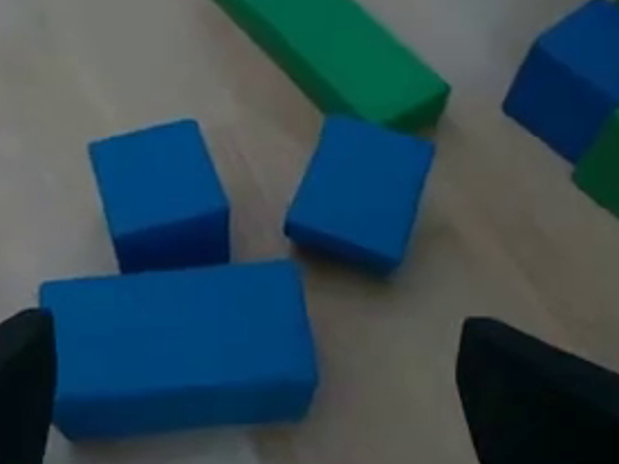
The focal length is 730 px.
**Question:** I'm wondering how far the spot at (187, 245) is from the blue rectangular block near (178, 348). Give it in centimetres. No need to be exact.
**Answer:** 3cm

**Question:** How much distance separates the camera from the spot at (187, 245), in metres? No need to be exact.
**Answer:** 0.18m

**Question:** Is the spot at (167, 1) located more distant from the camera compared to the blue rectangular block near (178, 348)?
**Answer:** yes

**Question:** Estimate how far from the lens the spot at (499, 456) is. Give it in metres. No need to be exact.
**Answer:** 0.10m

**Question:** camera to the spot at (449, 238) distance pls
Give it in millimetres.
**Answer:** 210mm

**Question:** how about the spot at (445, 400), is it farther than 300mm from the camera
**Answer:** no

